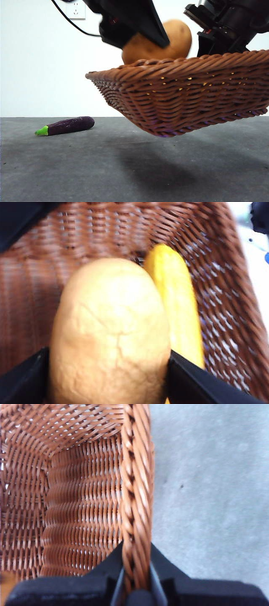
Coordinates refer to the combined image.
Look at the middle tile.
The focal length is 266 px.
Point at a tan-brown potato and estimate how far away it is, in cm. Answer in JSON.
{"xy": [110, 348], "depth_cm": 9.8}
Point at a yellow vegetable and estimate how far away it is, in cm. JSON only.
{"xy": [177, 302], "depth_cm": 19.8}
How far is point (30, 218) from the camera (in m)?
0.168
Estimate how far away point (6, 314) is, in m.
0.211
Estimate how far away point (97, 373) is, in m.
0.099
